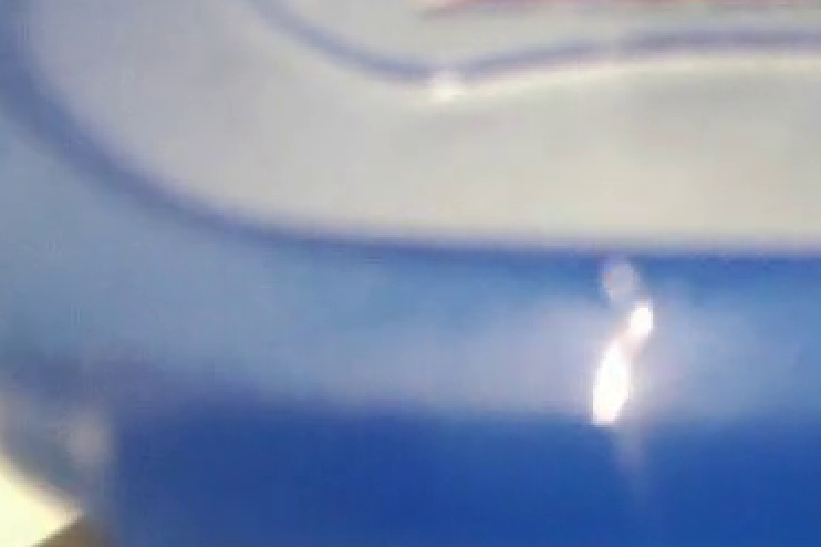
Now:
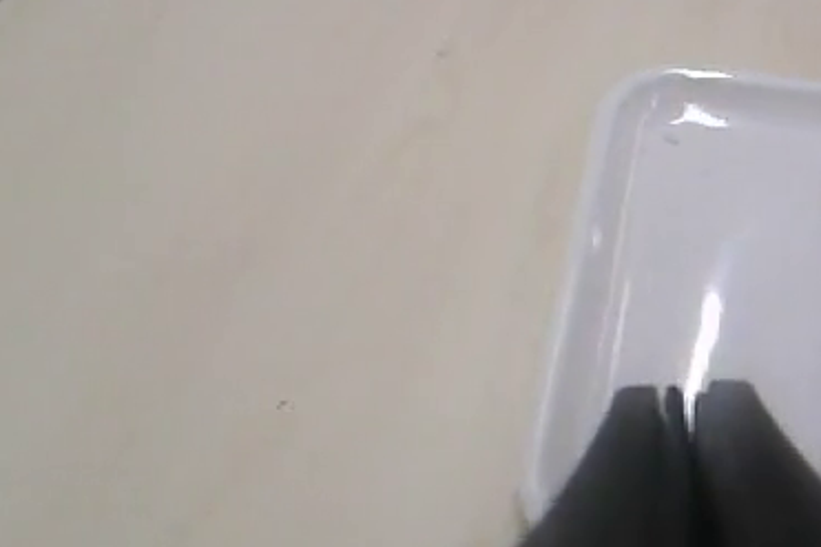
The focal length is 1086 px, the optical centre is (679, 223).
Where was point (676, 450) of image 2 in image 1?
on the gripper
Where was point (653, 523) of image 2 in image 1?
on the gripper
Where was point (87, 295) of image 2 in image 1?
out of view
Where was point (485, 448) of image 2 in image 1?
out of view
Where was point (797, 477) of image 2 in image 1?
on the gripper
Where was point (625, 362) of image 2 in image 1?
out of view
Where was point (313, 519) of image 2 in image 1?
out of view
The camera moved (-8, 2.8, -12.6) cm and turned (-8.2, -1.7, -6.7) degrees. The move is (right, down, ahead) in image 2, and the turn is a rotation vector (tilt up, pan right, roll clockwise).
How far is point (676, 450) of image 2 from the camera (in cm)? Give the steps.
In image 1: it moves with the camera, so can't triangulate
Estimated depth ≈ 9.9 cm
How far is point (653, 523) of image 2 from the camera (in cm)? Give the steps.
In image 1: it moves with the camera, so can't triangulate
Estimated depth ≈ 8.5 cm
